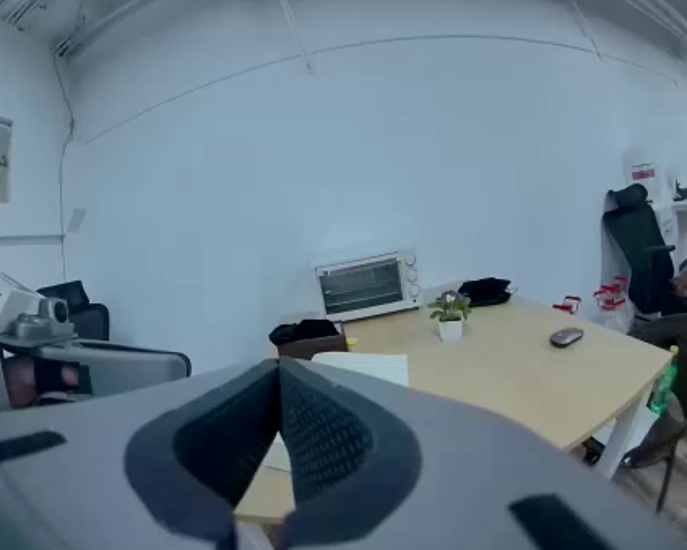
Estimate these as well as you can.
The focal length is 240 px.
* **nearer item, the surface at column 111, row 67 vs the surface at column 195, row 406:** The surface at column 195, row 406
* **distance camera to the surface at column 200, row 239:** 1.140 m
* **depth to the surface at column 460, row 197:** 1.244 m
